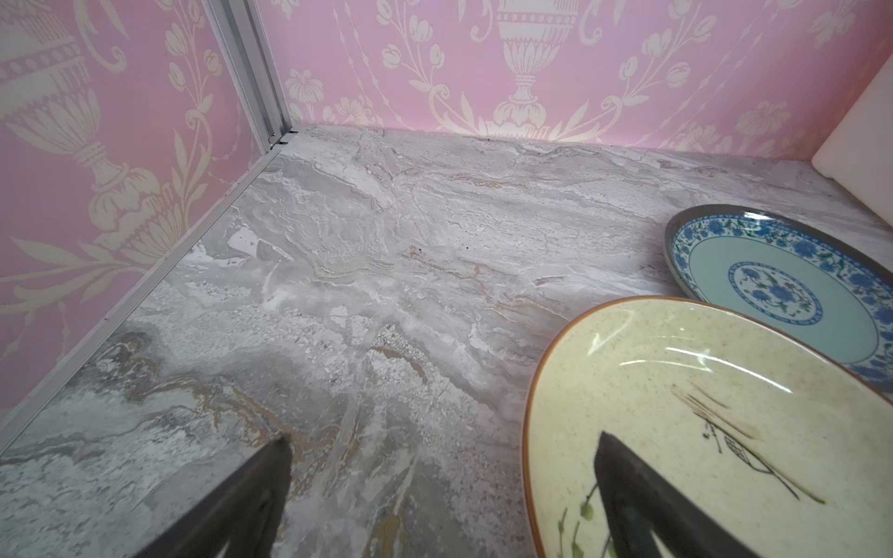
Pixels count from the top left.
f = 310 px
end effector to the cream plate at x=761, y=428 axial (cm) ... 4.4
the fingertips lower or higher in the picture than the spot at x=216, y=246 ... lower
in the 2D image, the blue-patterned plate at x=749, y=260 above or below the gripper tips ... above
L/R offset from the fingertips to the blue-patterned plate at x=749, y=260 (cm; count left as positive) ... -23.8
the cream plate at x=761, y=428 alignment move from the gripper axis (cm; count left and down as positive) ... (-16.1, 4.8)
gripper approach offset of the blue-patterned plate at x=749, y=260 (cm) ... 15.5
